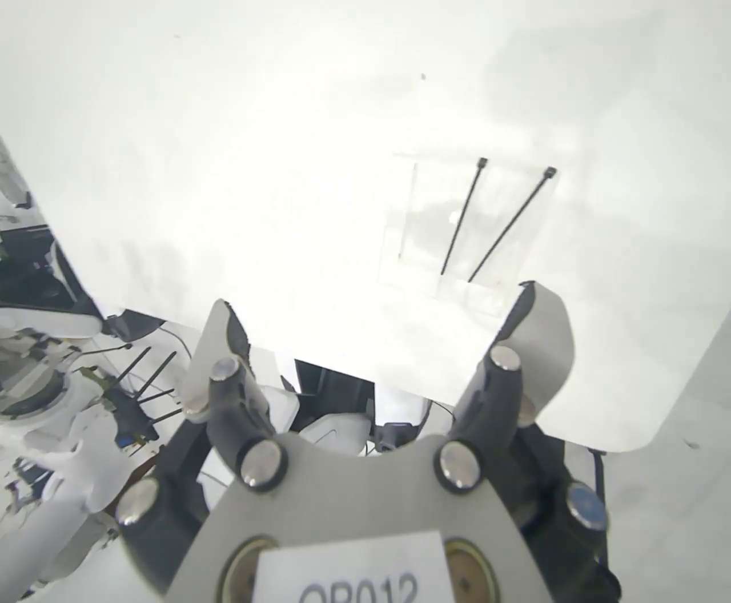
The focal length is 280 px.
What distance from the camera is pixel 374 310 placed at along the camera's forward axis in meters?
0.267

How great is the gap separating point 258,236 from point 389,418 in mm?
712

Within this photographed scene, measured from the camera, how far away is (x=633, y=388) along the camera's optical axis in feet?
0.640

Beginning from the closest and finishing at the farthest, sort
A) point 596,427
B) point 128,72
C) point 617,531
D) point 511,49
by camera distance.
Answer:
point 511,49
point 596,427
point 128,72
point 617,531

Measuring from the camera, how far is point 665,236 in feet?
0.503

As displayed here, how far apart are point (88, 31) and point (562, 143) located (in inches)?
19.18

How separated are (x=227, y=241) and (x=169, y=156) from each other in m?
0.119

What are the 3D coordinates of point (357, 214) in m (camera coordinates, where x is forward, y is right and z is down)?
(0.232, -0.010, -0.068)

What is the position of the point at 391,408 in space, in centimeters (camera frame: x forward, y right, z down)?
(77.4, 7.1, 35.6)

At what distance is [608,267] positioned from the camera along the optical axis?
171 mm

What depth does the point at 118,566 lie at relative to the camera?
1.143 feet

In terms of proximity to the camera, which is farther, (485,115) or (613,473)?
(613,473)

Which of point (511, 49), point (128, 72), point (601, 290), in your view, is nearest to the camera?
point (511, 49)

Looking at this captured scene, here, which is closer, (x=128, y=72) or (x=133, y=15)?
(x=133, y=15)

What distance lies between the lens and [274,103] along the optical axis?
0.725ft

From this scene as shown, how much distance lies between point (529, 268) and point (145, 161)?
453 millimetres

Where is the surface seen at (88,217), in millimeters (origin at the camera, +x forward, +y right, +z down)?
(445, -495, -128)

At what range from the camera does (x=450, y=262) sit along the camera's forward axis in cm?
21.4

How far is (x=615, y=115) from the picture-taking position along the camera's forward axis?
0.141 meters

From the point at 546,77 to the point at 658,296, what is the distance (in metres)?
0.154

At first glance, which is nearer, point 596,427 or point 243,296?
point 596,427

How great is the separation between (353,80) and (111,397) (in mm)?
3100

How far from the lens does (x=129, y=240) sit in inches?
16.57
